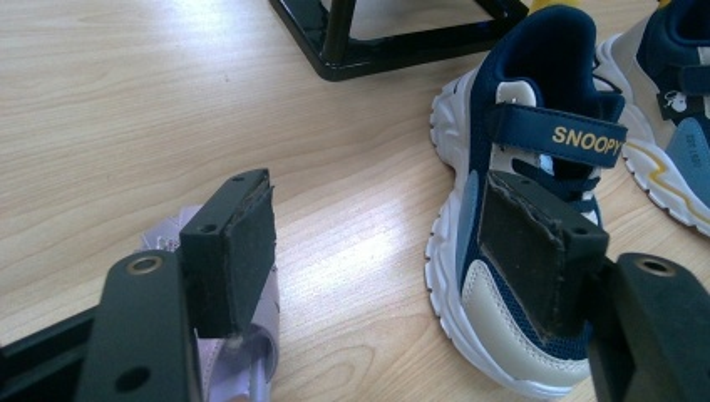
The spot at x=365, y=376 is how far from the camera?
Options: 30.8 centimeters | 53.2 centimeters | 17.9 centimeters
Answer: 17.9 centimeters
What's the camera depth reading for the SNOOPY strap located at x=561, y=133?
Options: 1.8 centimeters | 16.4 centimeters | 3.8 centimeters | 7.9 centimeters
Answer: 16.4 centimeters
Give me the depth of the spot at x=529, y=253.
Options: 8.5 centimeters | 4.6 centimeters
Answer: 8.5 centimeters
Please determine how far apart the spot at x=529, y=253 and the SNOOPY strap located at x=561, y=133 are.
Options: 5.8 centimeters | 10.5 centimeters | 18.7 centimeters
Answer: 10.5 centimeters
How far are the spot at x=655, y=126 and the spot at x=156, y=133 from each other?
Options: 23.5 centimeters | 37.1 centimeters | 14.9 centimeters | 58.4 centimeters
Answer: 37.1 centimeters
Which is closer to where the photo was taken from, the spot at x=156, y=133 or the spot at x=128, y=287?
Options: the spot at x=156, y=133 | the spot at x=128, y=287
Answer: the spot at x=128, y=287
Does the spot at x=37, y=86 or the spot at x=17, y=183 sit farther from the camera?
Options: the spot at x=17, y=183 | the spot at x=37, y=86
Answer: the spot at x=37, y=86
